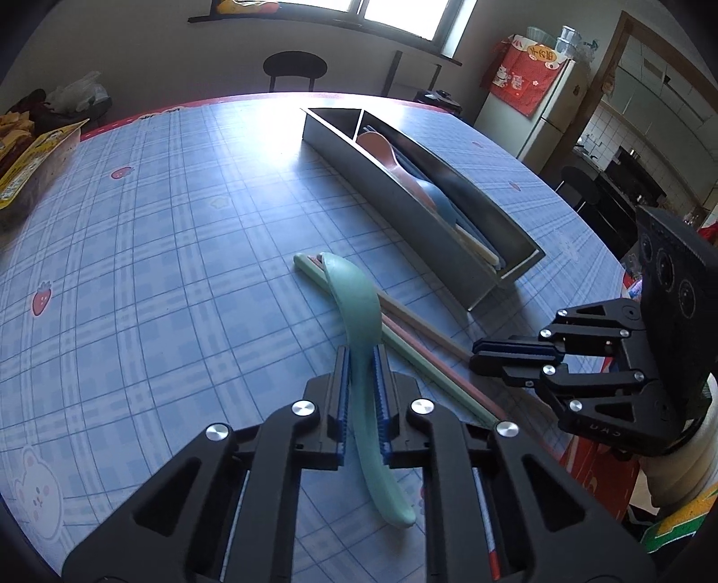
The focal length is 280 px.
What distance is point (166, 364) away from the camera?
0.375 feet

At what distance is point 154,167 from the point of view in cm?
20.4

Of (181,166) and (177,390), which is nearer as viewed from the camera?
(177,390)

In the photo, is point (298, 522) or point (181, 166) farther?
point (181, 166)

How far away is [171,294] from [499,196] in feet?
1.305

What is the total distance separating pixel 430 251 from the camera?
0.200 metres

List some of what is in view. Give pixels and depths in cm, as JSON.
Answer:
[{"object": "blue checked tablecloth", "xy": [157, 269], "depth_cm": 14.4}]

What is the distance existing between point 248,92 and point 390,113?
32.57 inches

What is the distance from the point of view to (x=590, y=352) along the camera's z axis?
132mm

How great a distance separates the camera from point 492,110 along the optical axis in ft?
4.736

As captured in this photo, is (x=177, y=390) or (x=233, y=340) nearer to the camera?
(x=177, y=390)

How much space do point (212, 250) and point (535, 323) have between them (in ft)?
0.854

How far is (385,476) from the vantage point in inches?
4.05

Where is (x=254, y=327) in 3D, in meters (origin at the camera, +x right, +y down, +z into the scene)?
(-0.057, 0.022, 0.142)

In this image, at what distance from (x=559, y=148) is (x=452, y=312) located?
2300 millimetres

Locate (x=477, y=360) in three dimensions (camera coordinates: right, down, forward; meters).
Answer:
(0.071, 0.044, 0.151)

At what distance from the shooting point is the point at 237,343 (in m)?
0.134

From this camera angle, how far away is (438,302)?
0.618 ft
